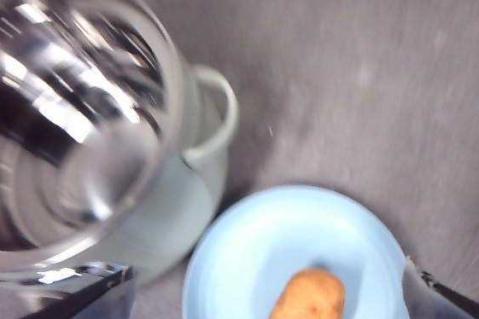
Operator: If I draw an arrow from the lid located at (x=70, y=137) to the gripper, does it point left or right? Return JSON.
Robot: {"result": "right"}
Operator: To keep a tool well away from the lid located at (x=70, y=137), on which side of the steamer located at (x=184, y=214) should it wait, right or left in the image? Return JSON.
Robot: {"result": "right"}
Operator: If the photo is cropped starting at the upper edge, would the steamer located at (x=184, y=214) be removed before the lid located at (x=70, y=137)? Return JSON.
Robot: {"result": "no"}
